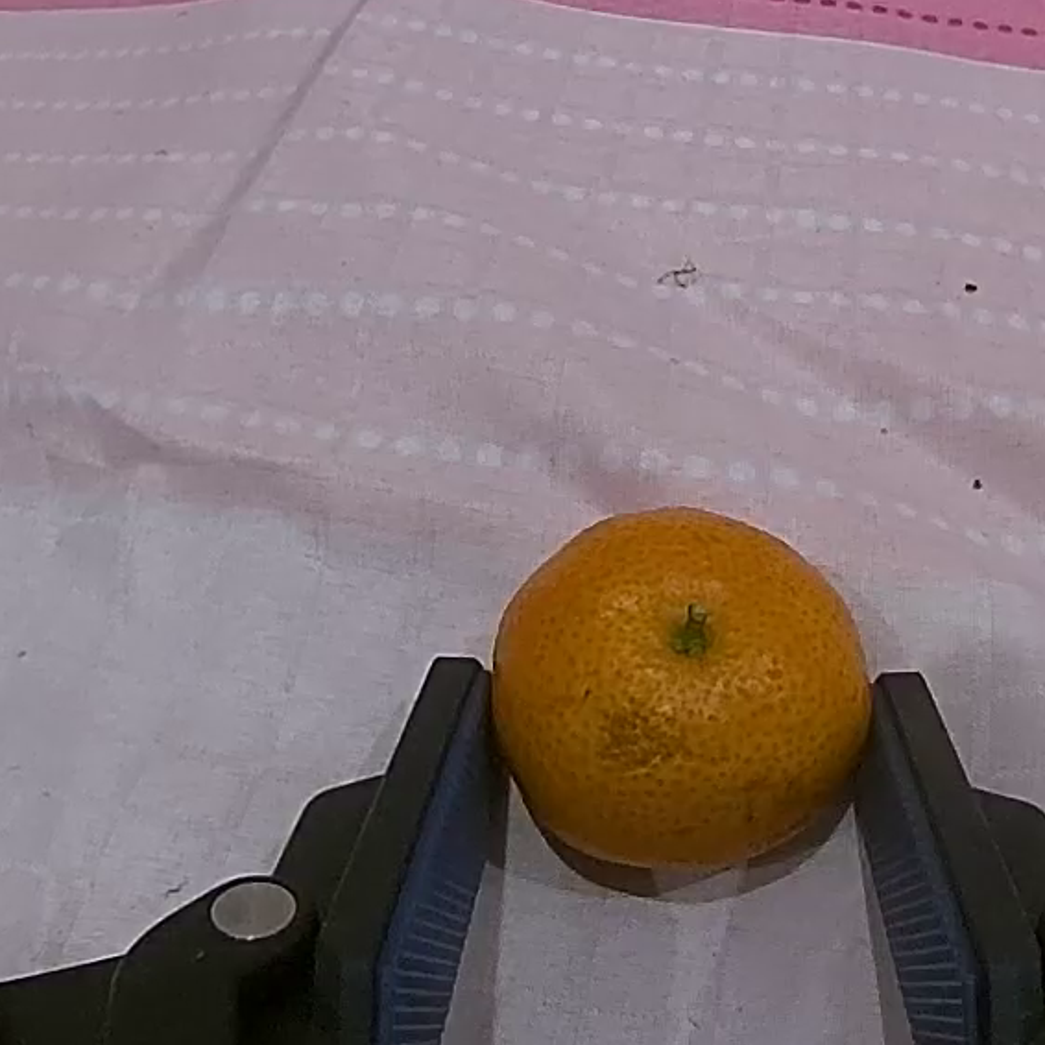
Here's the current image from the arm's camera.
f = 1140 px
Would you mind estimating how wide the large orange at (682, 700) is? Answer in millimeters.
36 mm
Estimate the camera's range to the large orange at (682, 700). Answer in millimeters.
99 mm
